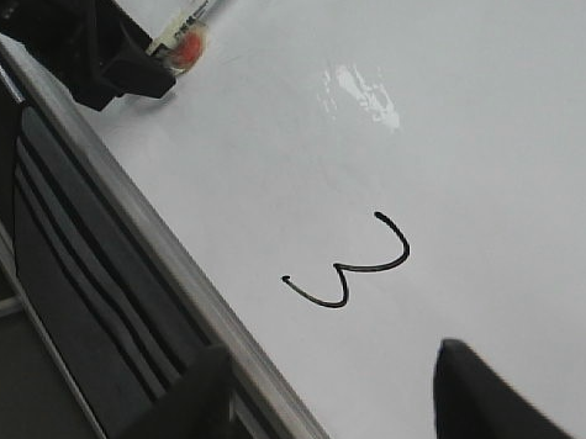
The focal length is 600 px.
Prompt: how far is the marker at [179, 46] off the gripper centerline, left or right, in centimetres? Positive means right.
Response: -12.0

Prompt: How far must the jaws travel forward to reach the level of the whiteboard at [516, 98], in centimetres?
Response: 25.4

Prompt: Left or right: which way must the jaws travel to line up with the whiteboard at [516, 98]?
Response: right

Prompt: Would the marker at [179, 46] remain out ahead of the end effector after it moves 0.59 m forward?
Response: no

